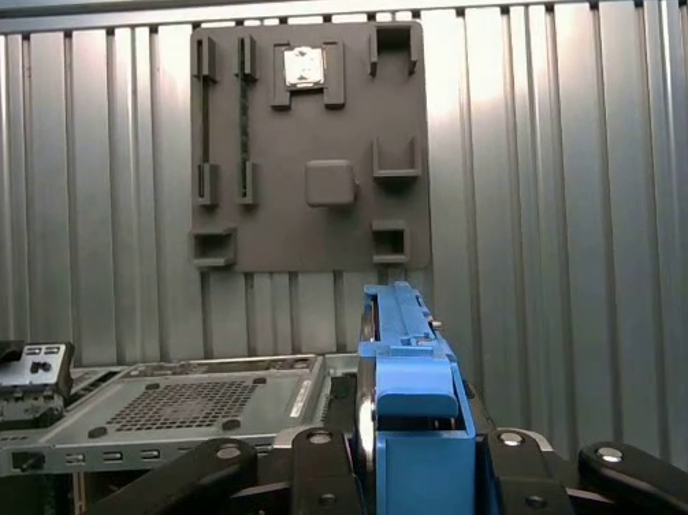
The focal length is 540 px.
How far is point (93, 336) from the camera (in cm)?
48.4
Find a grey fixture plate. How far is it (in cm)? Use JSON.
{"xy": [307, 145], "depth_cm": 47.6}
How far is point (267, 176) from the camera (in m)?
0.48
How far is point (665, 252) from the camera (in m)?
0.47
